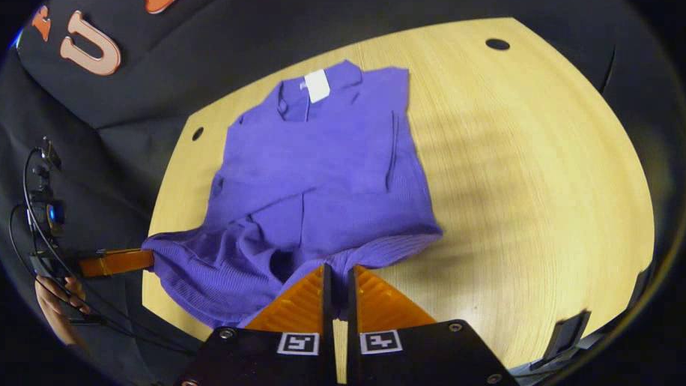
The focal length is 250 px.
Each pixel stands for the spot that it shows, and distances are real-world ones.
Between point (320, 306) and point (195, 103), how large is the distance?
2.815 feet

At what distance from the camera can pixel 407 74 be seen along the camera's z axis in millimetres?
395

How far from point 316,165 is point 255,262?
0.196 m

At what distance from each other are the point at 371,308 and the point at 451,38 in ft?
1.958

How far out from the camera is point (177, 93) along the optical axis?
58.2 cm

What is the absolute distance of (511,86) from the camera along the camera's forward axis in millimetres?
310

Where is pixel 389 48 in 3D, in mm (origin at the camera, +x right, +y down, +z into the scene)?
(113, -377, 459)

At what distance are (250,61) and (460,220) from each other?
0.638m

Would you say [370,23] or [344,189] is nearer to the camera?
[344,189]

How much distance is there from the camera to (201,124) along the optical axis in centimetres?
65.8

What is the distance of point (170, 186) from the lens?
0.589m

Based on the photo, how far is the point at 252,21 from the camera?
1.229 feet

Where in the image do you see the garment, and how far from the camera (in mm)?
(322, 178), 367 mm

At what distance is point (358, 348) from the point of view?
0.223ft

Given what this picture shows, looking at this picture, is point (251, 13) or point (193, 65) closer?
point (251, 13)

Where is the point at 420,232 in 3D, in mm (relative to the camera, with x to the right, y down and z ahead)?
(93, 56, 278)

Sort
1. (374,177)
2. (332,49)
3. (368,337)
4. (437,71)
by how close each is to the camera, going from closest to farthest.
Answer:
(368,337) < (374,177) < (437,71) < (332,49)

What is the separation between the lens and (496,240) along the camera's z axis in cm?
24.5
